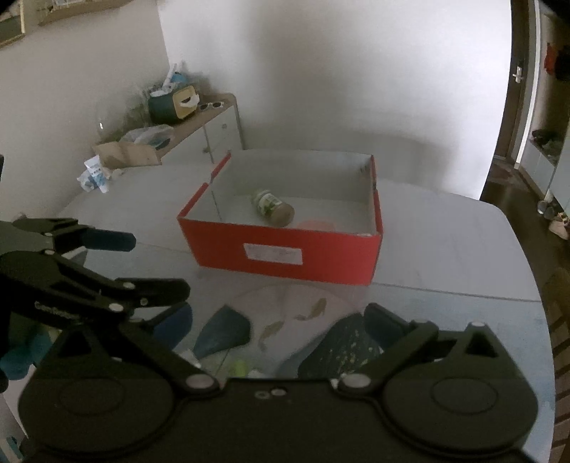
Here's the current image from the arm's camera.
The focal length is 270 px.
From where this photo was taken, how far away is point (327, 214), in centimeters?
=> 47.7 centimeters
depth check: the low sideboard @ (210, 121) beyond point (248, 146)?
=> Nope
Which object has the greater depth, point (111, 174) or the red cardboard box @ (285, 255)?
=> Point (111, 174)
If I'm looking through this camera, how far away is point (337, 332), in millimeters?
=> 316 millimeters
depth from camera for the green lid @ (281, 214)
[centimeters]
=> 44.7 centimeters
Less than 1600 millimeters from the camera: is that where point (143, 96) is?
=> Yep
